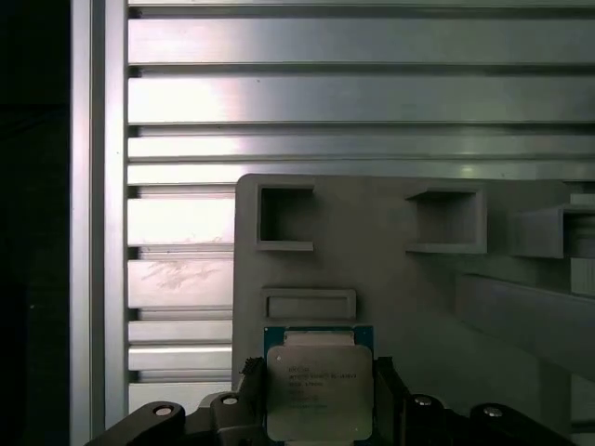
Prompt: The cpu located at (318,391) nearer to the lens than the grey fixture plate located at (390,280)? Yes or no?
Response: Yes.

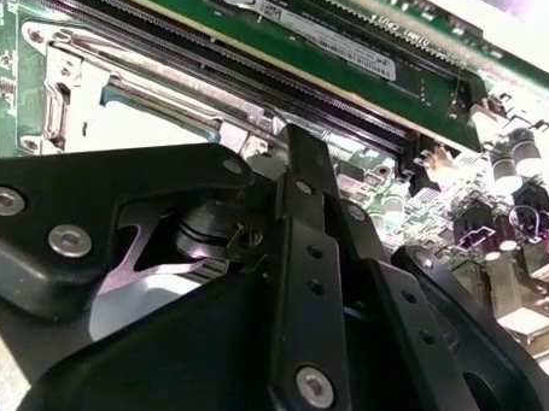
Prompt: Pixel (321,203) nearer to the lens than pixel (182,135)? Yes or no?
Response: Yes.

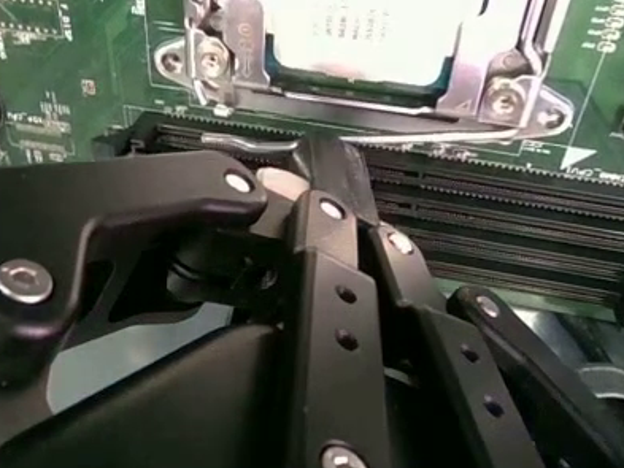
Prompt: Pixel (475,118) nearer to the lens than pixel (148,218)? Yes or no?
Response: No.

